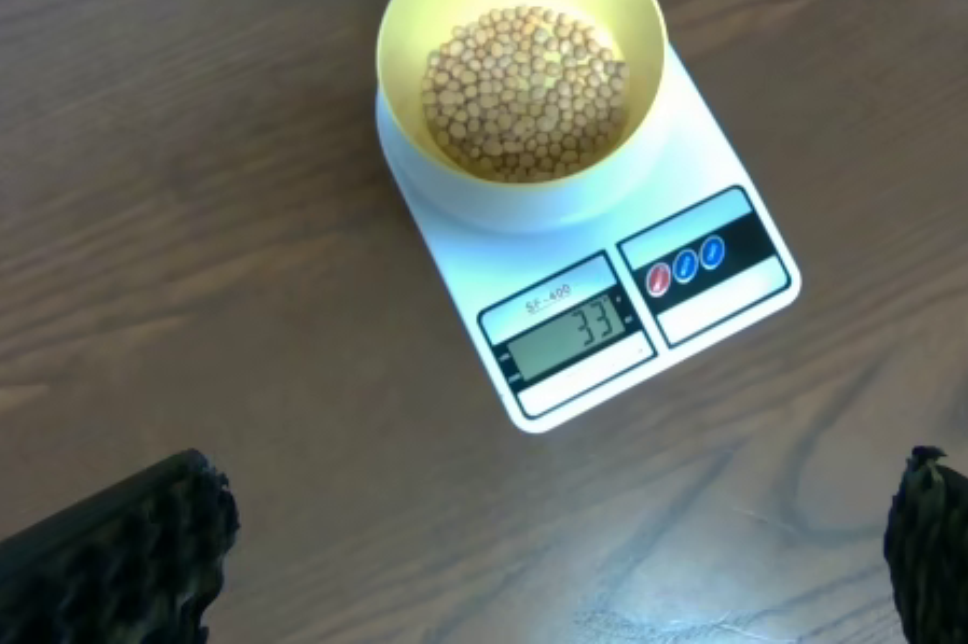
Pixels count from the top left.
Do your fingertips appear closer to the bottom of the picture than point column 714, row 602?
No.

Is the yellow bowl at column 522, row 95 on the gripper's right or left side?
Left, that's it.

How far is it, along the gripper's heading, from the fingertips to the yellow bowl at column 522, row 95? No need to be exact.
About 25 cm.

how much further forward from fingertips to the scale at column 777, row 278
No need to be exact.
About 22 cm, forward only.

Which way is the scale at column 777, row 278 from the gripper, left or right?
I'm going with right.

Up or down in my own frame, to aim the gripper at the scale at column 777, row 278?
It's down in the gripper's frame.

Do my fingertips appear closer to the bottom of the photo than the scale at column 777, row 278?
Yes.

